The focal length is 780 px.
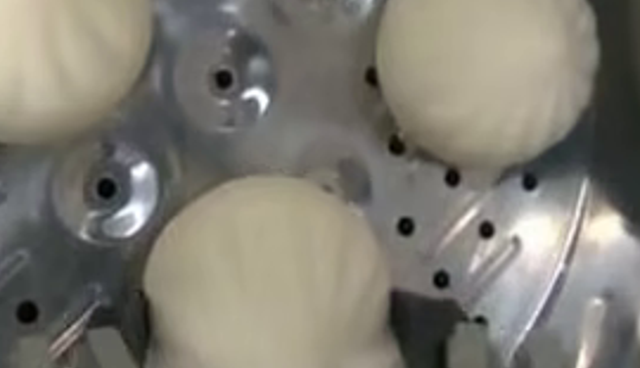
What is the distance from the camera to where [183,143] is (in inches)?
9.73

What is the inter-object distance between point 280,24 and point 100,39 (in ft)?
0.241

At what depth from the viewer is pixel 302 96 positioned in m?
0.260

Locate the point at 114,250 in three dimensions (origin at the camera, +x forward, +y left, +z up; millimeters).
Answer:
(240, 64, -21)

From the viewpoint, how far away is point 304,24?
0.852ft

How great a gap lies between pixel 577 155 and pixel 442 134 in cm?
6.7

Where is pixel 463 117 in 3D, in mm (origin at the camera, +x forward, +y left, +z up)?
(245, -43, 21)

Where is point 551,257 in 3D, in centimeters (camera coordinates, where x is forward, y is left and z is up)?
(29.2, -8.2, -2.6)

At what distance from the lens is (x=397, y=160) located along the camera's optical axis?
0.272m

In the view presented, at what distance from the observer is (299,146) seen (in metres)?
0.261

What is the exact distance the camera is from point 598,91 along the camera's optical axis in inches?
11.15

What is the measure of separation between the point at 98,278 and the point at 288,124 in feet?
0.258

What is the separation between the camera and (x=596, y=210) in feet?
0.943

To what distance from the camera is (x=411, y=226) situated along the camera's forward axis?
27.8 centimetres

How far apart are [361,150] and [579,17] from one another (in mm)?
80

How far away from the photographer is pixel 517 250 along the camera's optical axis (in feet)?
0.947

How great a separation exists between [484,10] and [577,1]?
31 millimetres
